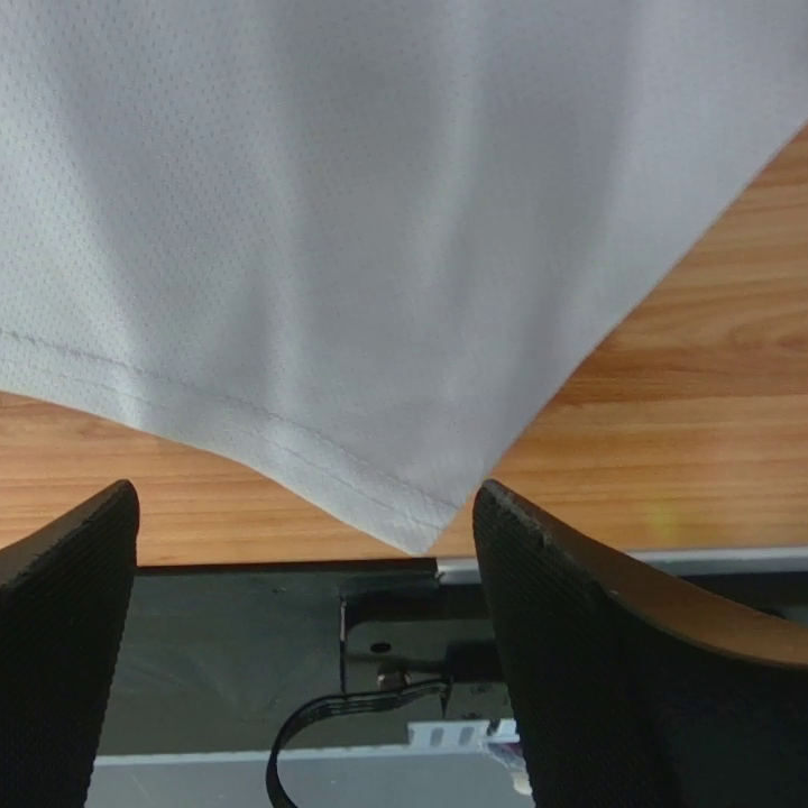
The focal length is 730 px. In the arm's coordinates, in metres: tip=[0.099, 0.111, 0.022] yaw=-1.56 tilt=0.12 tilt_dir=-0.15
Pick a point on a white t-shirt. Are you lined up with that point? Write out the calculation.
White t-shirt: at (246, 219)
Going straight down, the gripper lands at: (309, 433)
Gap right in the image: about -0.009 m
Gap up in the image: about 0.053 m
Image right, in the arm's axes = (cos(yaw), sin(yaw)) = (cos(-1.56), sin(-1.56)) = (0.011, -1.000)
Image up, in the arm's axes = (-sin(yaw), cos(yaw)) = (1.000, 0.011)
Move = gap right * image right + gap up * image up = -0.009 * (0.011, -1.000) + 0.053 * (1.000, 0.011) = (0.053, 0.010) m
Goal = tip + move = (0.099, 0.111) + (0.053, 0.010) = (0.152, 0.121) m
Length of the move = sqrt(0.053^2 + 0.010^2) = 0.054 m
Lined up (within 0.02 m)? 0.054 >= 0.02, so no
